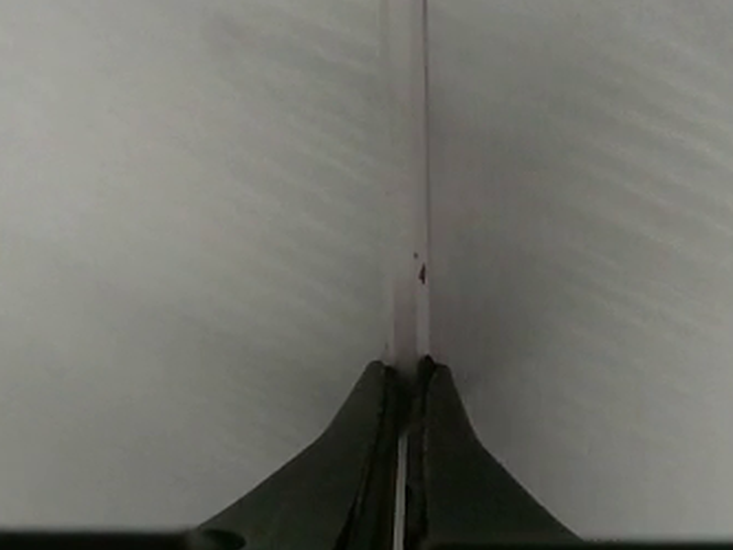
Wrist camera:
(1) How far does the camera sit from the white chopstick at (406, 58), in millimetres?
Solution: Roughly 132 millimetres from the viewpoint.
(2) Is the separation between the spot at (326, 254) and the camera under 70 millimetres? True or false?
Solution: false
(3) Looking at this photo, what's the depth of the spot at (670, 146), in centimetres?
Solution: Depth: 12.8 centimetres.
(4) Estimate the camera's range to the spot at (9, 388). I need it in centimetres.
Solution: About 16.9 centimetres.
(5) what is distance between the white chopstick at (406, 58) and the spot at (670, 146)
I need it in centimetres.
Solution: It comes to 4.2 centimetres.
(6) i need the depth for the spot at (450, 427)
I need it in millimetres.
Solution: Somewhere near 111 millimetres.
